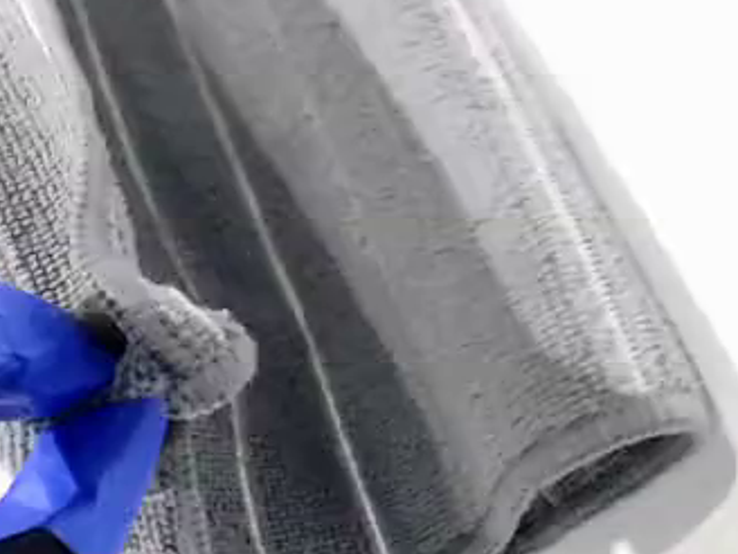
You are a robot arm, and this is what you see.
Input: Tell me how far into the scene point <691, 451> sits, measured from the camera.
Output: 17.2 cm
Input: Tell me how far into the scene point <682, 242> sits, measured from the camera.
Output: 16.6 cm
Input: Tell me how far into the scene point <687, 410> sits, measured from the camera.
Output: 16.2 cm
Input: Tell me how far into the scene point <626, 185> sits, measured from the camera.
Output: 17.7 cm
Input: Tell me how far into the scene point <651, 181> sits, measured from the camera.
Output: 17.1 cm
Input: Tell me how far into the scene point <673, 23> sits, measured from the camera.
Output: 16.3 cm
